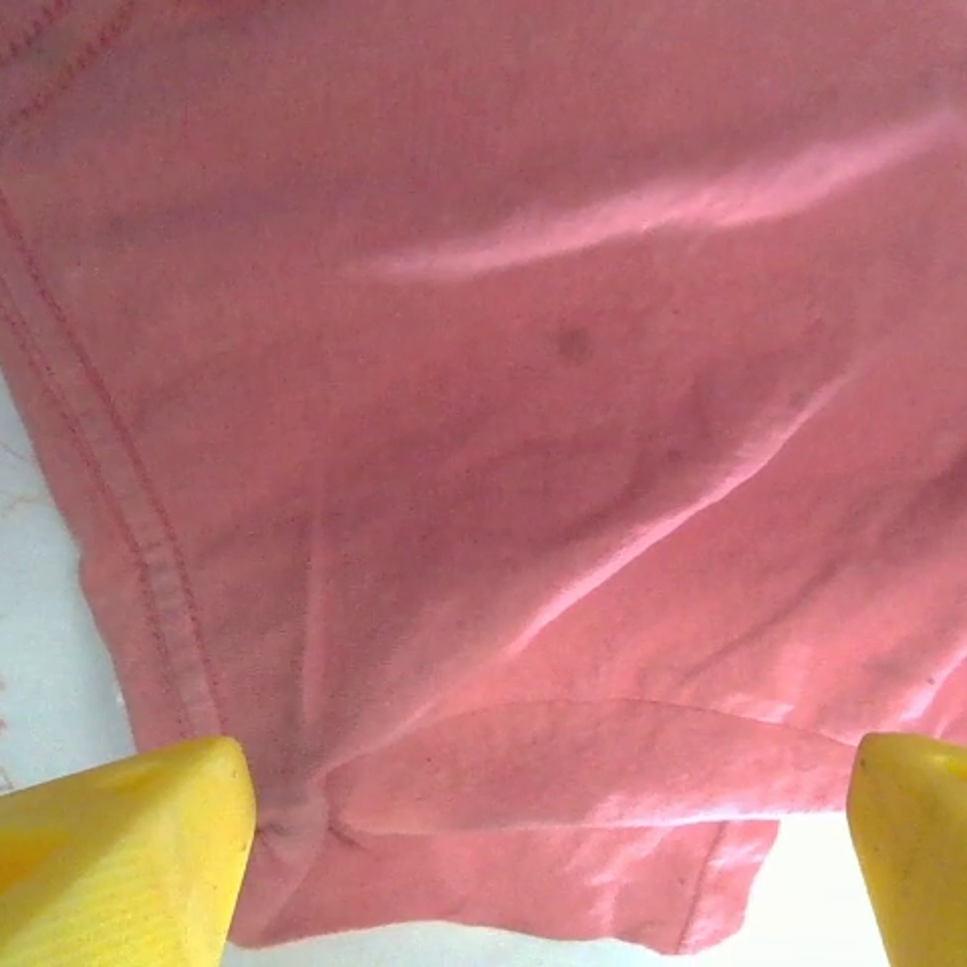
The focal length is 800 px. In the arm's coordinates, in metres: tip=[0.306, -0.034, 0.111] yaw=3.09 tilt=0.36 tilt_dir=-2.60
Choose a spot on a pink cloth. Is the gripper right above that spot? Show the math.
Pink cloth: pixel (573, 413)
Going straight down, the gripper lands at: (423, 540)
Gap right in the image ≈ 0.036 m
Gap up in the image ≈ 0.027 m
Image right, in the arm's axes = (cos(yaw), sin(yaw)) = (cos(3.09), sin(3.09)) = (-0.999, 0.052)
Image up, in the arm's axes = (-sin(yaw), cos(yaw)) = (-0.052, -0.999)
Move = gap right × image right + gap up × image up = 0.036 × (-0.999, 0.052) + 0.027 × (-0.052, -0.999) = (-0.037, -0.025) m
Target = tip + move = (0.306, -0.034) + (-0.037, -0.025) = (0.269, -0.059) m
Length of the move = √((-0.037)² + (-0.025)²) = 0.045 m
Lined up (within 0.02 m)? 0.045 ≥ 0.02, so no
